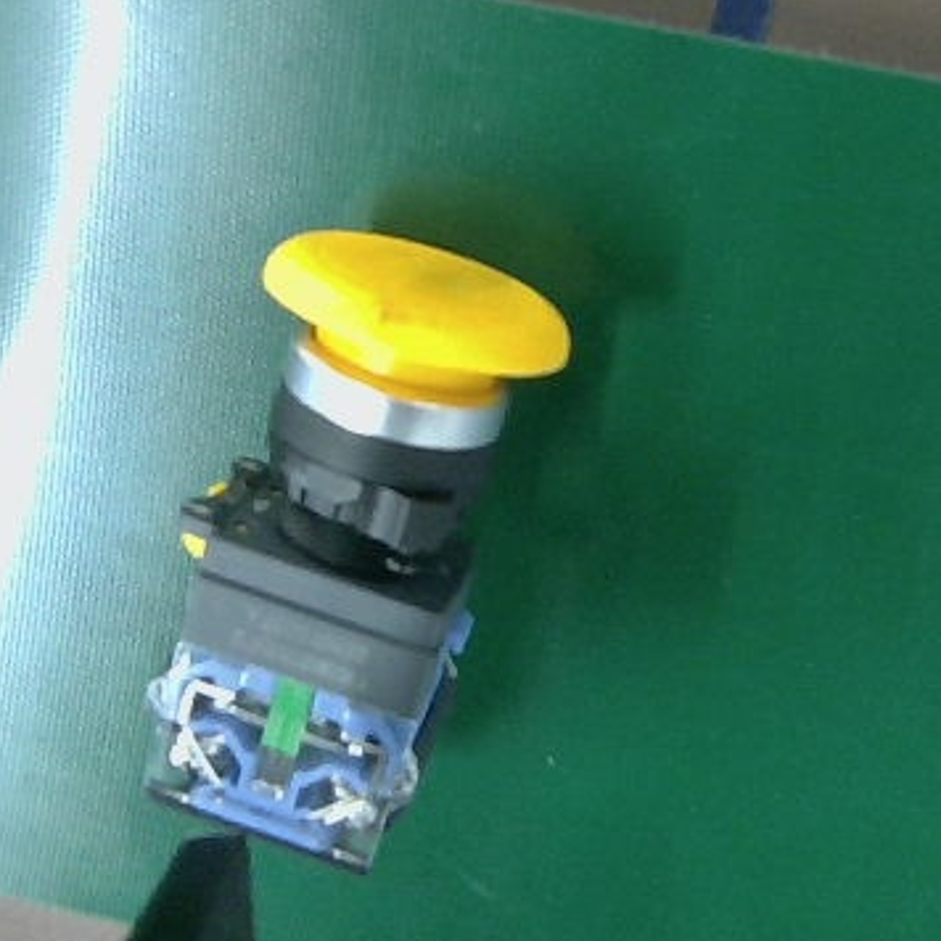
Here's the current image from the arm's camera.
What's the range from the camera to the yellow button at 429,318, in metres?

0.149 m

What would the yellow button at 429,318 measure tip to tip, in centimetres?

3.9 cm

